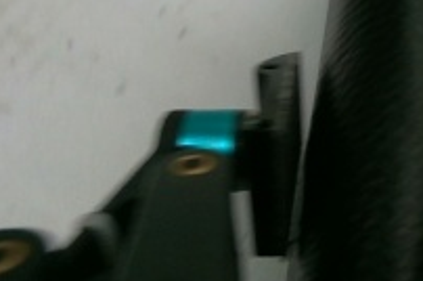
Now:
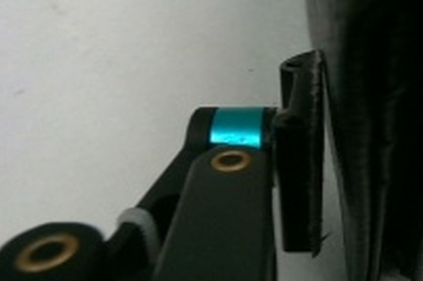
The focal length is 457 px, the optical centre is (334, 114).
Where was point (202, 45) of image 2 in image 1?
hidden
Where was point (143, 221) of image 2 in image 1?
on the gripper
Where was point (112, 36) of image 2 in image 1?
[33, 182]
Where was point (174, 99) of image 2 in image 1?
hidden
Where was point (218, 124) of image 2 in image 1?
on the gripper
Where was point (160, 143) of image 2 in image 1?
out of view
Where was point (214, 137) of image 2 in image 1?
on the gripper
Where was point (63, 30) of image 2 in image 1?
out of view
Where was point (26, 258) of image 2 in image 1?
on the gripper
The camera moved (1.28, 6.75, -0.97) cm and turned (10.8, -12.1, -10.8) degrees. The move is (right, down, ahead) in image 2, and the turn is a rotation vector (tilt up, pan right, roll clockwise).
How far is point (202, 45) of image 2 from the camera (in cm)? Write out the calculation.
Same point in image 1: hidden, so can't triangulate
Depth by eye ≈ 17.1 cm
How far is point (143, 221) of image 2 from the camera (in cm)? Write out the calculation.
Same point in image 1: it moves with the camera, so can't triangulate
Depth by eye ≈ 7.0 cm
